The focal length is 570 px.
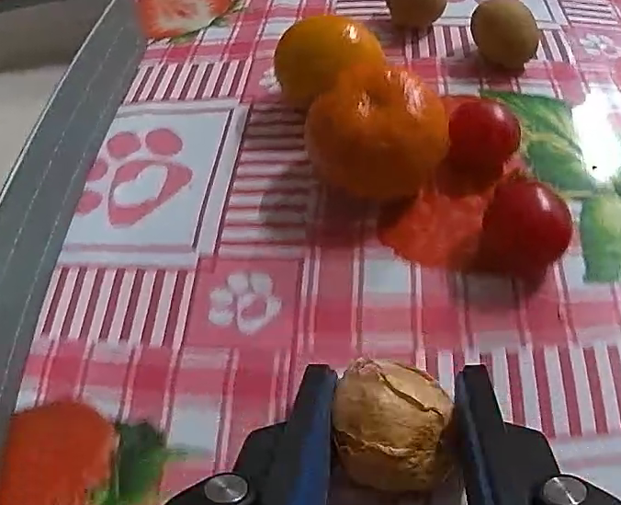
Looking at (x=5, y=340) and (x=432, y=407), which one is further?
(x=5, y=340)

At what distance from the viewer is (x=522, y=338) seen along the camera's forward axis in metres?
0.13

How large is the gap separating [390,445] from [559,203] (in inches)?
3.01

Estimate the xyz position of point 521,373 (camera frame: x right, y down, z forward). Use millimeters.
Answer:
(50, 30, 128)

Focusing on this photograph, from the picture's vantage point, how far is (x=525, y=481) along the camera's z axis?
0.258ft

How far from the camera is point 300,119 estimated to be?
7.50 inches

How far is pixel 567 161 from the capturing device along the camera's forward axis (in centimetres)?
16.6

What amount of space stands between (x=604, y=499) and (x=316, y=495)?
47 mm

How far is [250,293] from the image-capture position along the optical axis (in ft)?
0.50

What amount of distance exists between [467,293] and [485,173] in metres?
0.04

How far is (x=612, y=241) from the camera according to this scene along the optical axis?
0.15 meters

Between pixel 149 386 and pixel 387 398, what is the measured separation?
6.5 centimetres

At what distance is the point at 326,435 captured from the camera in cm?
10.3

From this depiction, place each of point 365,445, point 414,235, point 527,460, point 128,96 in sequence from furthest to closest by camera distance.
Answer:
point 128,96 > point 414,235 > point 365,445 > point 527,460

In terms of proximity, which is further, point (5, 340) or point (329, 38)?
point (329, 38)

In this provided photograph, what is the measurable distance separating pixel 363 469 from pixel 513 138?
0.346ft

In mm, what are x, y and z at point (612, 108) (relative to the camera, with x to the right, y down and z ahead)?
(108, -53, 180)

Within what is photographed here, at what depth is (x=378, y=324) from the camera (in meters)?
0.14

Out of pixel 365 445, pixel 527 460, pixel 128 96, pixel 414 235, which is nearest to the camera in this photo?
pixel 527 460

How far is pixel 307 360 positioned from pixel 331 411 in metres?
0.03

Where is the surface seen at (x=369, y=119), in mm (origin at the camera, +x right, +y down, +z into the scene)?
(15, -34, 142)

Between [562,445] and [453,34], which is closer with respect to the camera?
[562,445]

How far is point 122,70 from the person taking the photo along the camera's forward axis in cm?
20.4
